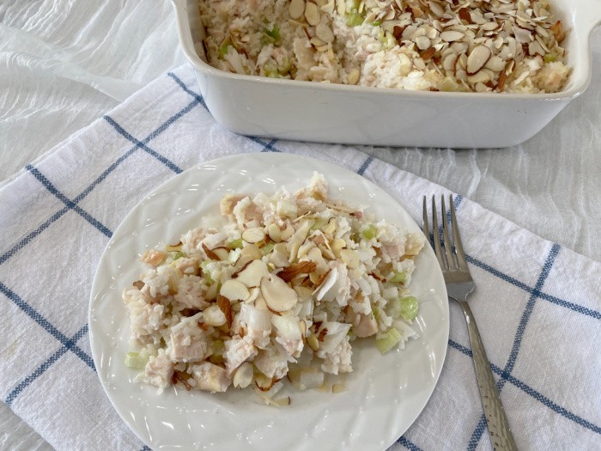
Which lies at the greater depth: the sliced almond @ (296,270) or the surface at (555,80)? The surface at (555,80).
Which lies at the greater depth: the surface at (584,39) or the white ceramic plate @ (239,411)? The surface at (584,39).
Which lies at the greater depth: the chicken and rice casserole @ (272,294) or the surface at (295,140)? The surface at (295,140).
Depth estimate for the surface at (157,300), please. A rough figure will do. 48 cm.
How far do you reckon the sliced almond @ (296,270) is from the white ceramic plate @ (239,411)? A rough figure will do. 9 cm.
